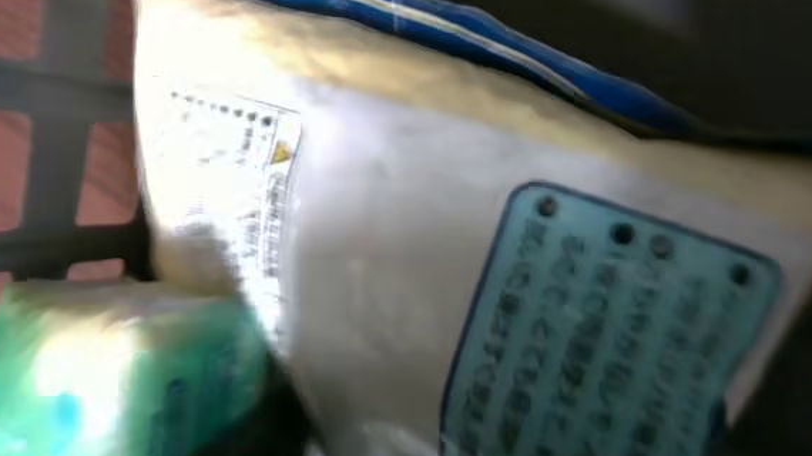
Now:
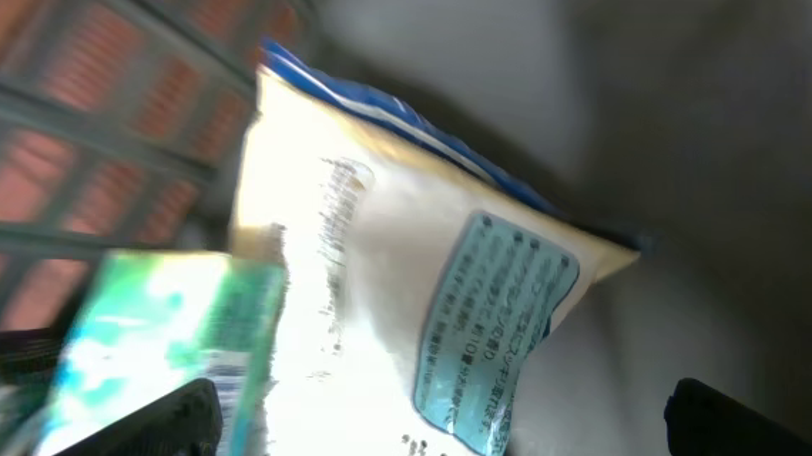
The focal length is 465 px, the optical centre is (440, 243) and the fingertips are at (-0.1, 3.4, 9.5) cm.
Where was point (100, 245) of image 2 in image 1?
[19, 243]
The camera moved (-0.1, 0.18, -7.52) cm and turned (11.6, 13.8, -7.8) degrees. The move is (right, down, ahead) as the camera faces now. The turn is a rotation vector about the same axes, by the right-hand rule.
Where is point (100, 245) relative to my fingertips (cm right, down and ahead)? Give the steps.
Match in image 1: (19, 243)
Lens distortion: small
Without the rotation = (19, 243) rotated by (-11.6, -13.8, 7.8) degrees = (-255, 268)
Shift in x = -255 - 100 = -355 px
Pixels from centre = -255 - 440 = -695 px
Depth = (focal length × move right - pixels from centre × move ahead) / shift = (465 × (-0.1) - (-695) × (-7.52)) / (-355) = (-46.5 - 5226.4) / (-355) = -5272.9 / (-355) = 14.9 cm
Right of the camera ≈ -11.1 cm
Down from the camera ≈ 0.1 cm
From the fingertips = (right, down, depth) - fingertips = (-11.1, 0.1, 14.9) - (-0.1, 3.4, 9.5) = (-11.0, -3.3, 5.4) cm
Is that point where the fingertips would close? no
